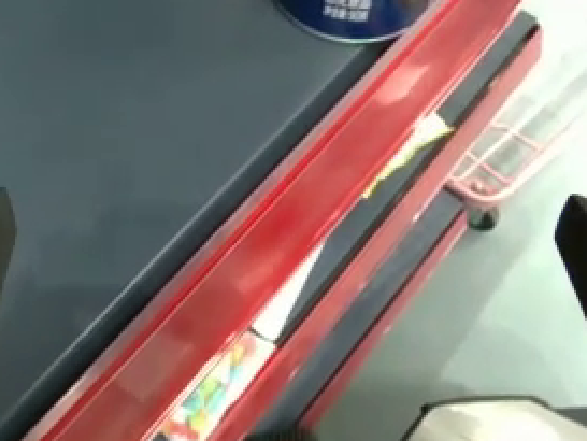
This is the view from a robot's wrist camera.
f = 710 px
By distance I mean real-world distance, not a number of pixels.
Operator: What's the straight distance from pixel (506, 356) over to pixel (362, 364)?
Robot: ~254 millimeters
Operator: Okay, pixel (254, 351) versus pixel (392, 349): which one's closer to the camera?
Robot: pixel (254, 351)
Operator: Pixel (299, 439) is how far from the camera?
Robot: ~1014 millimeters
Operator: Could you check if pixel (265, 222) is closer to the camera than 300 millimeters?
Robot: yes
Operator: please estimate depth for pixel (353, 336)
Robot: ~1084 millimeters
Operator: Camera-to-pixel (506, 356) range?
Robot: ~1212 millimeters
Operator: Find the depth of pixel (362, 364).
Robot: ~1151 millimeters
